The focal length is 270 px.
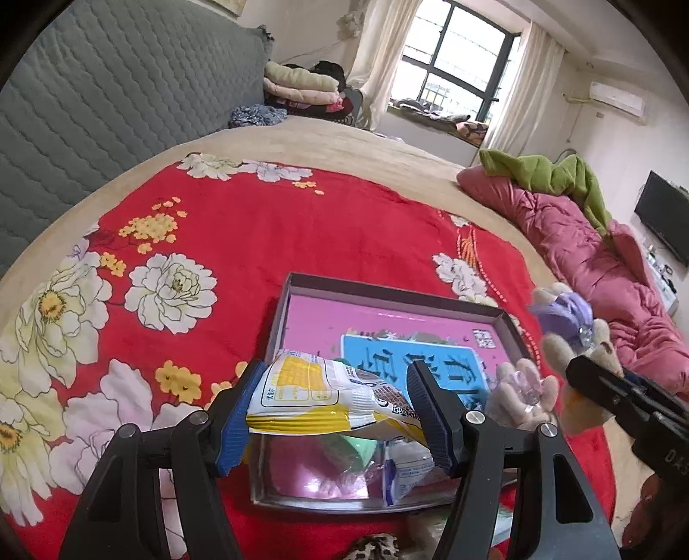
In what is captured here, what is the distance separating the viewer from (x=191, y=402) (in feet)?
0.556

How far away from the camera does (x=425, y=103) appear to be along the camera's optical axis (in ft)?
8.087

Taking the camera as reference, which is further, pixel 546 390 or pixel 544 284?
pixel 544 284

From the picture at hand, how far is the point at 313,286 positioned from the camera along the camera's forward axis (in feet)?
0.966

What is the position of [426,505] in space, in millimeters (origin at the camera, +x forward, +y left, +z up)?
(131, -58, -141)

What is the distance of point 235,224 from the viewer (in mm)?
348

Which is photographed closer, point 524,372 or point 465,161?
point 524,372

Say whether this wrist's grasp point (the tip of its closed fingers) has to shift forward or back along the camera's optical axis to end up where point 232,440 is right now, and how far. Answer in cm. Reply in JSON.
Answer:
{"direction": "back", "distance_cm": 5.6}

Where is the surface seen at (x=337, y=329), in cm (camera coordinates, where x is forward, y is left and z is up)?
(27.8, 0.2, -3.6)

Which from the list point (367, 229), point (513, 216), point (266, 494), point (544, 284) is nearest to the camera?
point (266, 494)

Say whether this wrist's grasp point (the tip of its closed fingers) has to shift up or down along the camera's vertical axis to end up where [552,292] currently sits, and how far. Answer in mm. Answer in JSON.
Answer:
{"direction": "up", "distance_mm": 37}

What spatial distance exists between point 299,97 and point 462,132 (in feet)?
6.248

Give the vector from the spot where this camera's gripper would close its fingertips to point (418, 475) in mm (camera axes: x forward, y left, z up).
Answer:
(21, -56, -94)

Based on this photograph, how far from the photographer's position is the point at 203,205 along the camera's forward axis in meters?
0.360

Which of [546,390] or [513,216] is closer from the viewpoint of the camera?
[546,390]

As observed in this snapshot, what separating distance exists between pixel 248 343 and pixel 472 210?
0.823m

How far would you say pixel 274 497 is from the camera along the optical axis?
13.5 centimetres

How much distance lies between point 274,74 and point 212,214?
154.3 centimetres

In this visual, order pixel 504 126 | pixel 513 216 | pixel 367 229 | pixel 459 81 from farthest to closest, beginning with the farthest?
pixel 459 81 > pixel 504 126 > pixel 513 216 > pixel 367 229

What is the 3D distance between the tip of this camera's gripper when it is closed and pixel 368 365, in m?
0.128

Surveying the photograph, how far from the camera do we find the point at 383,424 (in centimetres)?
9.5

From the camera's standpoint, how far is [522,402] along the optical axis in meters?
0.191

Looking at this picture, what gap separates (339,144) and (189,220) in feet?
2.637

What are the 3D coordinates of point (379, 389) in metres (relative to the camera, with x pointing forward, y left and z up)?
(0.104, -0.016, -0.039)

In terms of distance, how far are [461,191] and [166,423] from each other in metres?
1.108

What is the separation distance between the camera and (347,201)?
47.8cm

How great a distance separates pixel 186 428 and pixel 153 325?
0.182m
